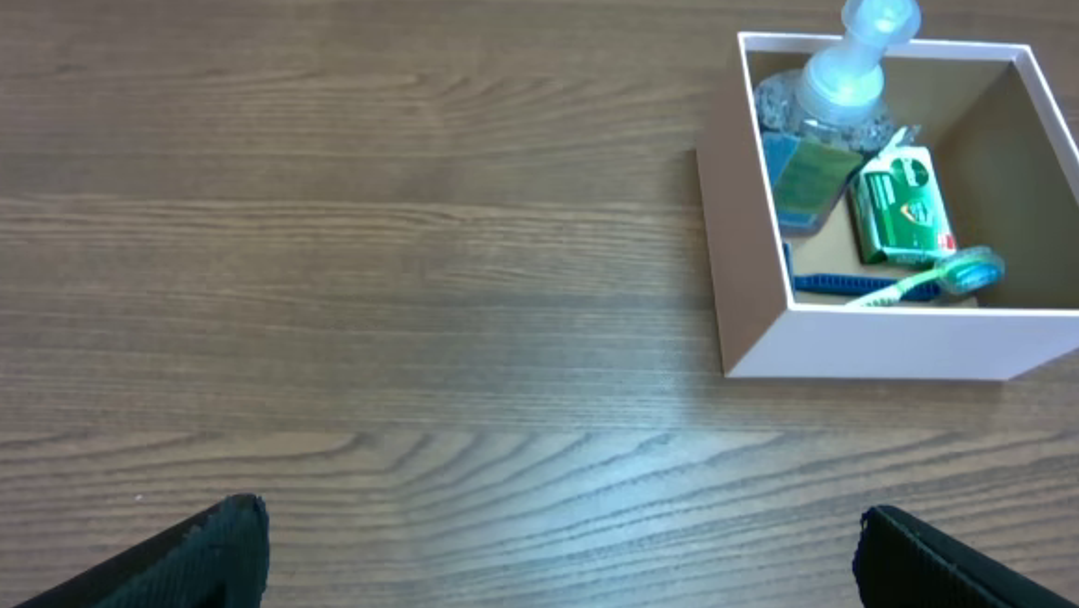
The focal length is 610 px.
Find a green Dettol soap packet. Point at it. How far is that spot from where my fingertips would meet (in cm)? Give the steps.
Where the fingertips would meet: at (558, 526), depth ≈ 9.5 cm
Green Dettol soap packet: at (899, 211), depth ≈ 40.3 cm
Ahead = object depth − fingertip depth = 40.3 − 9.5 = 30.8 cm
Right of the fingertips ≈ 22.6 cm
Down from the fingertips ≈ -10.2 cm
Distance = √(ahead² + right² + down²) = √(30.8² + 22.6² + (-10.2)²) = 39.5 cm
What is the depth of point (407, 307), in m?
0.385
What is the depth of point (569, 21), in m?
0.506
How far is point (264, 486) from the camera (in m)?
0.333
